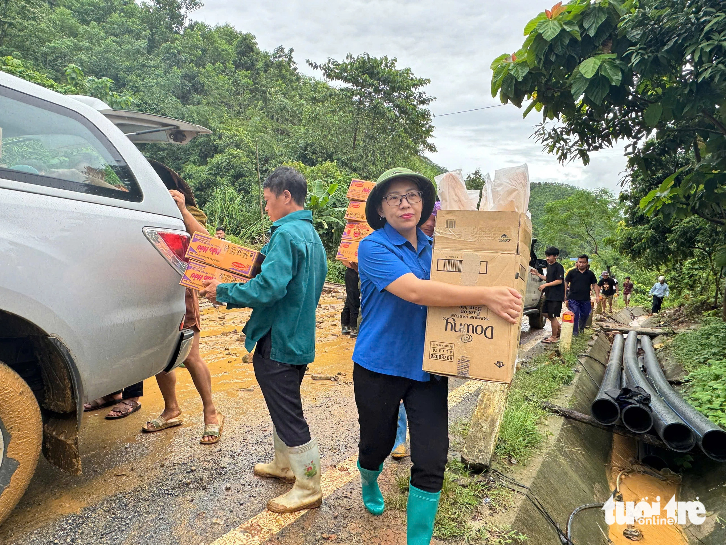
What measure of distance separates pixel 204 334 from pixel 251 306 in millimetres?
4614

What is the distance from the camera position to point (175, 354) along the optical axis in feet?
8.51

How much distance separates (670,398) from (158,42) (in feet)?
132

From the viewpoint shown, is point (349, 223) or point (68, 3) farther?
point (68, 3)

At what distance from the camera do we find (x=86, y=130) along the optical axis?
2.25 meters

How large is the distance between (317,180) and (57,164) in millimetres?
13499

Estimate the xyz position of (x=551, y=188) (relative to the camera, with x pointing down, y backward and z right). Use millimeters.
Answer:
(-10586, -54969, 23653)

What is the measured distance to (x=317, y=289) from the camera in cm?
249

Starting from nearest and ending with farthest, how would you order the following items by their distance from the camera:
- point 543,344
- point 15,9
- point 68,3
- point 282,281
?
point 282,281 → point 543,344 → point 15,9 → point 68,3

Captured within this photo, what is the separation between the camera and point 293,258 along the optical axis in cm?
225

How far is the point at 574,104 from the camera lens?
15.2ft

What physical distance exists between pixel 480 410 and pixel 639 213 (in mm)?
9944

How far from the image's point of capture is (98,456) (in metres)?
2.76

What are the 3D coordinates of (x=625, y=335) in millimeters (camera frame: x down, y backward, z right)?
(1524, -10547, 6321)

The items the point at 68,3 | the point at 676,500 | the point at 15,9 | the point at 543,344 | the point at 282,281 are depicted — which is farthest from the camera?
the point at 68,3

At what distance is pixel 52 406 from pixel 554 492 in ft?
10.3

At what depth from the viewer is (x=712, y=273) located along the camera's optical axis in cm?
1206

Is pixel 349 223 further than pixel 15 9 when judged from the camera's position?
No

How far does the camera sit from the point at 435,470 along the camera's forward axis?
73.9 inches

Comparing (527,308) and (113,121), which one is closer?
(113,121)

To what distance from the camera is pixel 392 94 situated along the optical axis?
1984 centimetres

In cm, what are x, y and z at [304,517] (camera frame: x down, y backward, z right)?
(128, -230, -31)

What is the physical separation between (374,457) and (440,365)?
0.68 m
